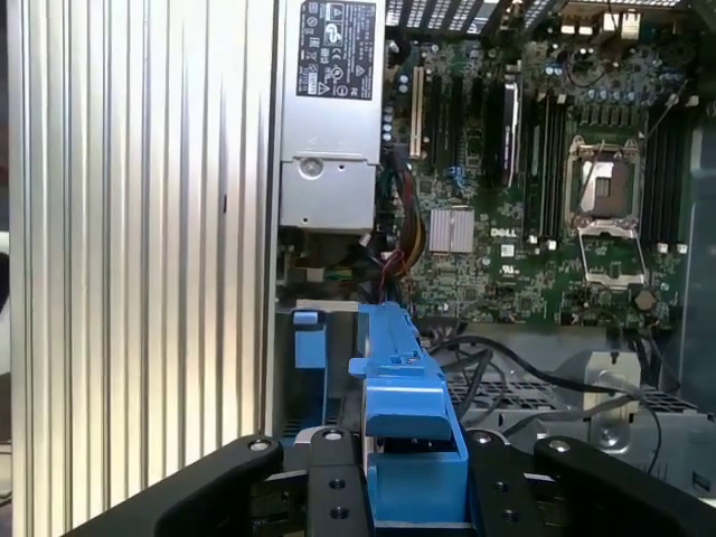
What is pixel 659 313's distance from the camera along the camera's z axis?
1.535ft

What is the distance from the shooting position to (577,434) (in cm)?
38.0

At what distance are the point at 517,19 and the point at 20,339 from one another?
1.918ft

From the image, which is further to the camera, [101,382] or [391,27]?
[101,382]

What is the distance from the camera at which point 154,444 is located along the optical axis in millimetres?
473

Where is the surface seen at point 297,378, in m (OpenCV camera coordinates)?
(-0.050, 0.086, 0.367)

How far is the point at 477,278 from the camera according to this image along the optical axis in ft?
1.513

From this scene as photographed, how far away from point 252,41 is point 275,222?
27.0 cm

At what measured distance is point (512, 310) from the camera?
1.522ft

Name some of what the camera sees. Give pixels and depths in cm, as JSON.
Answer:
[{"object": "motherboard", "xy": [538, 191], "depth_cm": 45.4}]

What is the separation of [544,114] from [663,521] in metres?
0.444

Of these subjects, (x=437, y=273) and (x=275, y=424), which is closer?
(x=275, y=424)

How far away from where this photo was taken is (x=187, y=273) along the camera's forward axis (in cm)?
47.2

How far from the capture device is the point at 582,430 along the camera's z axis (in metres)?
0.380

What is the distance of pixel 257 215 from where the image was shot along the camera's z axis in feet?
1.553

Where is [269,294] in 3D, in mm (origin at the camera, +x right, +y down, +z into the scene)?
(-60, 14, 304)

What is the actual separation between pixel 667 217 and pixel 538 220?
0.139 m
